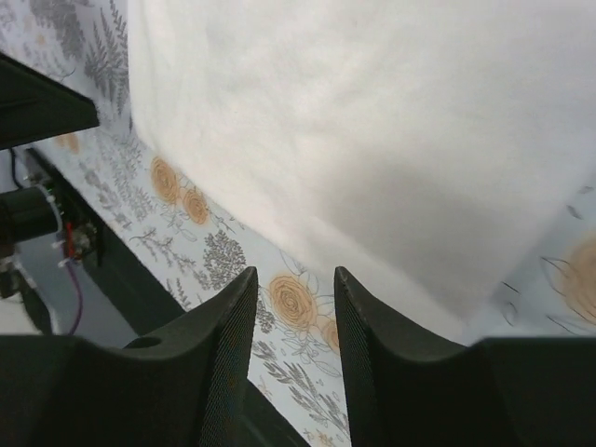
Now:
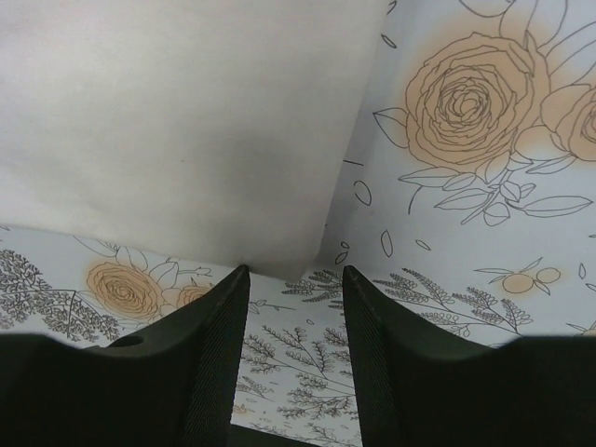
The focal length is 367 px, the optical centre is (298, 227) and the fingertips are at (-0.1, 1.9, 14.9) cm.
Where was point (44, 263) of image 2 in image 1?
[251, 259]
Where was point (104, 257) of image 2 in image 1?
[291, 273]
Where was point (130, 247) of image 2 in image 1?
[313, 274]
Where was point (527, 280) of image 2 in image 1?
out of view
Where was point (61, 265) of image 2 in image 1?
[261, 265]
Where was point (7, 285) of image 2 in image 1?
[221, 262]
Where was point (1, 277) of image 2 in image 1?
[221, 255]
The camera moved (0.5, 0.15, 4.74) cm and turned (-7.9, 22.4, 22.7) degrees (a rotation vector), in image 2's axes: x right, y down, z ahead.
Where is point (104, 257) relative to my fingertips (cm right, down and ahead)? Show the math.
Same point in image 1: (291, 273)
Lens distortion: small
With the camera's turn undone = (291, 273) rotated by (7.9, -22.4, -22.7) degrees = (153, 253)
Parallax in x = 153 - 104 = 49 px
Pixels from centre = 153 - 298 = -145 px
Depth = (focal length * move right - pixels from centre * move ahead) / parallax = (367 * 0.5 - (-145) * 4.74) / 49 = (183.5 - (-687.3)) / 49 = 870.8 / 49 = 17.8 cm
Right of the camera = (x - centre x) * depth / focal length = (104 - 298) * 17.8 / 367 = -9.4 cm
Down from the camera = (y - centre y) * depth / focal length = (257 - 227) * 17.8 / 367 = 1.5 cm
From the fingertips = (right, down, depth) - fingertips = (-9.4, 1.5, 17.8) - (-0.1, 1.9, 14.9) = (-9.3, -0.4, 2.9) cm
Between the fingers? no
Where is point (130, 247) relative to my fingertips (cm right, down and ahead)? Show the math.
Same point in image 1: (313, 274)
Lens distortion: small
With the camera's turn undone = (313, 274) rotated by (7.9, -22.4, -22.7) degrees = (176, 244)
Parallax in x = 176 - 130 = 46 px
Pixels from centre = 176 - 298 = -122 px
Depth = (focal length * move right - pixels from centre * move ahead) / parallax = (367 * 0.5 - (-122) * 4.74) / 46 = (183.5 - (-578.28)) / 46 = 761.78 / 46 = 16.6 cm
Right of the camera = (x - centre x) * depth / focal length = (130 - 298) * 16.6 / 367 = -7.6 cm
Down from the camera = (y - centre y) * depth / focal length = (247 - 227) * 16.6 / 367 = 0.9 cm
From the fingertips = (right, down, depth) - fingertips = (-7.6, 0.9, 16.6) - (-0.1, 1.9, 14.9) = (-7.5, -1.0, 1.7) cm
Between the fingers? no
